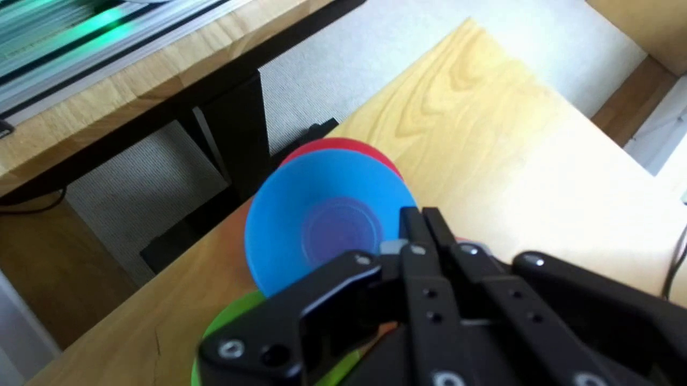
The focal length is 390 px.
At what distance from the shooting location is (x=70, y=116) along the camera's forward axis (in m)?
0.394

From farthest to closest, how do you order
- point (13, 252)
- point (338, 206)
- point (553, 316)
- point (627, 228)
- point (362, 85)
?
point (362, 85) → point (13, 252) → point (627, 228) → point (338, 206) → point (553, 316)

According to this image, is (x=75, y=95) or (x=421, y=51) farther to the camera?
(x=421, y=51)

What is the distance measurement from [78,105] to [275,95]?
2.939 feet

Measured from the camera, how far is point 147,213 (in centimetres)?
110.5

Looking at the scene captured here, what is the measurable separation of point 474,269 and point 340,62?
1.303 m

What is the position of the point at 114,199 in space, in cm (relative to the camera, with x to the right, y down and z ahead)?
(-65.0, 1.5, 110.4)

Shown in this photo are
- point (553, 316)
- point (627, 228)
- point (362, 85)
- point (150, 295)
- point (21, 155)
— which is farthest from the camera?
point (362, 85)

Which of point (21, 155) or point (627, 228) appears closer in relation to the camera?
point (21, 155)

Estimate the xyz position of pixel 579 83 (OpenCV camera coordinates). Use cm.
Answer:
(85.1, -40.4, 143.8)

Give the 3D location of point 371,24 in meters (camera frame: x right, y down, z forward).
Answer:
(0.088, -0.599, 1.390)

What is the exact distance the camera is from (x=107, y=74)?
40.7 centimetres

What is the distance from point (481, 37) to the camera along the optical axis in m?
0.453

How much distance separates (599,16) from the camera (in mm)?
1545

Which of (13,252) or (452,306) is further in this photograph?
(13,252)

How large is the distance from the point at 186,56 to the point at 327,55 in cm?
96.2

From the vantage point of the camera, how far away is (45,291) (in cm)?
101.8

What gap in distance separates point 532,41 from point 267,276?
1.596 metres

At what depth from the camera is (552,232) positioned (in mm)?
392

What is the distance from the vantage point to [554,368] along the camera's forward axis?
71mm

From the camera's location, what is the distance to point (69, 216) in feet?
3.537

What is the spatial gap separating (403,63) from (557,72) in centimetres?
58.1

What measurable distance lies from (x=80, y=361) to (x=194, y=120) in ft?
2.900
